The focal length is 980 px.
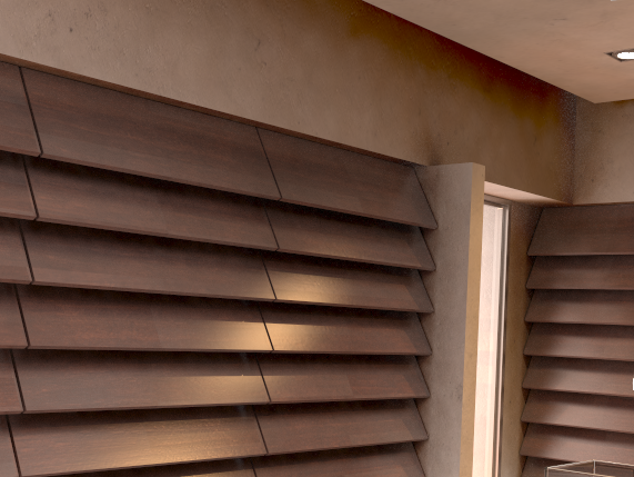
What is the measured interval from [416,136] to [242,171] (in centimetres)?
111

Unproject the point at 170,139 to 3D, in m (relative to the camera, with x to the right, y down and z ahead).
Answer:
(-0.50, -0.34, 3.46)

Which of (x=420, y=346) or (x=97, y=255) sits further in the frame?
(x=420, y=346)

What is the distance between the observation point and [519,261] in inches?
217

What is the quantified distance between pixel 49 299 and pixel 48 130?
20.2 inches

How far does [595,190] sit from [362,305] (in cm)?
200

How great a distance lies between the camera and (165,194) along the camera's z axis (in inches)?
136

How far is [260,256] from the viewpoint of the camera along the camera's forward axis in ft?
12.3

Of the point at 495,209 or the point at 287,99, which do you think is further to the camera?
the point at 495,209

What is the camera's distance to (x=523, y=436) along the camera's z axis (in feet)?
18.1

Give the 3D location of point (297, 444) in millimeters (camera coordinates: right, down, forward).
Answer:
(-76, 786, 3766)

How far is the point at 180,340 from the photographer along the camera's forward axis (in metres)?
3.38

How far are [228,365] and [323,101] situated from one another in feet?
3.76

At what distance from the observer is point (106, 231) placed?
329 cm

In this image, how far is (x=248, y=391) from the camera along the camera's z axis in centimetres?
360

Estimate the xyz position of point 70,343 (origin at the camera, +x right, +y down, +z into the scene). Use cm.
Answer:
(-75, 32, 307)

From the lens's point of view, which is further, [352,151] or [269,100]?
[352,151]

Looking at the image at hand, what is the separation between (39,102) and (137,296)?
2.28 ft

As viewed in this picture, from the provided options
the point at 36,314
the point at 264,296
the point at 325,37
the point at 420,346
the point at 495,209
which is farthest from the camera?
the point at 495,209

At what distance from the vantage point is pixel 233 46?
368 centimetres

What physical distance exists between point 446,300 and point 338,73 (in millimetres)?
1105

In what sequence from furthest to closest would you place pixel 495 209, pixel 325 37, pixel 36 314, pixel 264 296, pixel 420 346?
pixel 495 209, pixel 420 346, pixel 325 37, pixel 264 296, pixel 36 314

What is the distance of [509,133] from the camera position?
5.01 meters
